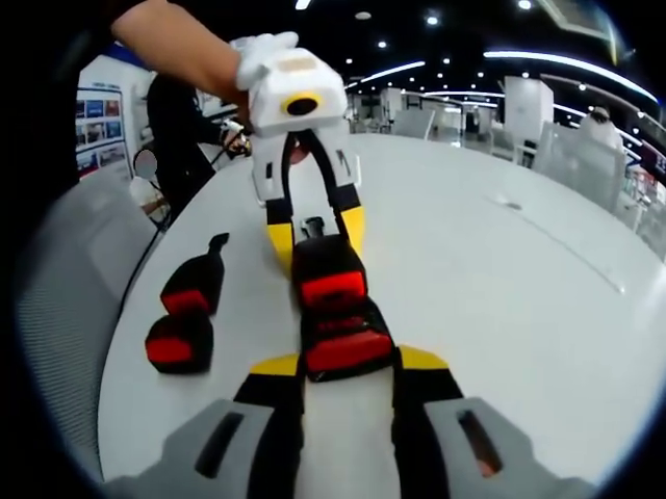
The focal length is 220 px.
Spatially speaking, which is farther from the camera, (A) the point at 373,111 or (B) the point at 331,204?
(A) the point at 373,111

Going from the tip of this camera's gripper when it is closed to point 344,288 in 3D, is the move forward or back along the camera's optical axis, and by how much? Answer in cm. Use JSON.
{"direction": "forward", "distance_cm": 2.3}

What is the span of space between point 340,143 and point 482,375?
20.2 centimetres

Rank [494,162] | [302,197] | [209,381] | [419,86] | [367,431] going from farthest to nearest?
[419,86]
[494,162]
[302,197]
[209,381]
[367,431]

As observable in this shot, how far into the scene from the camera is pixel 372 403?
0.329 feet

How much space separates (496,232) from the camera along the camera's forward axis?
0.233 meters

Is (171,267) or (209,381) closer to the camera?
(209,381)

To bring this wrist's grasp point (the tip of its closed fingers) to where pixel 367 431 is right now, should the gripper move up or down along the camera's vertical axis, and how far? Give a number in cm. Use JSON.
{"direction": "down", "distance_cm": 3.0}

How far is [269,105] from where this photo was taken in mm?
95

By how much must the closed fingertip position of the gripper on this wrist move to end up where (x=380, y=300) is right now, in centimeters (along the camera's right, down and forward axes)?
(2.6, -2.6, 3.9)

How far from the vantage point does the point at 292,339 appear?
0.460ft

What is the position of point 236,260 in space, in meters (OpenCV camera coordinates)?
(-0.116, 0.006, 0.225)

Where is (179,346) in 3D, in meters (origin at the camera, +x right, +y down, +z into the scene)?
(-0.103, 0.059, 0.103)

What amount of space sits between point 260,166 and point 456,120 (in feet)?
20.828

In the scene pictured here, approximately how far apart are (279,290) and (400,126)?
1.706 meters

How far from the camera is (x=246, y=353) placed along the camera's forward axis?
0.427 feet

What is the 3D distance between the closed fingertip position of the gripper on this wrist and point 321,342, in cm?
2.9

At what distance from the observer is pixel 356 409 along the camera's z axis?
0.098 m

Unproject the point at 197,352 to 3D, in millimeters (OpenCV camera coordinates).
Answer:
(-92, 63, 109)

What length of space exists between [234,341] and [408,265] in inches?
6.30

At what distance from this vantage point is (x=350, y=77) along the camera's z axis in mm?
4681

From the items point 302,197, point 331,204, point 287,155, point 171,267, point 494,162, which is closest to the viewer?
point 287,155

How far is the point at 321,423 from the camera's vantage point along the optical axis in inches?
3.62

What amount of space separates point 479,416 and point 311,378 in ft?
0.284

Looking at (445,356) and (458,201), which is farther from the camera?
(458,201)

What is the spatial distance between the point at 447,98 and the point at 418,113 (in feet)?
17.386

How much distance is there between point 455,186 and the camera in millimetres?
381
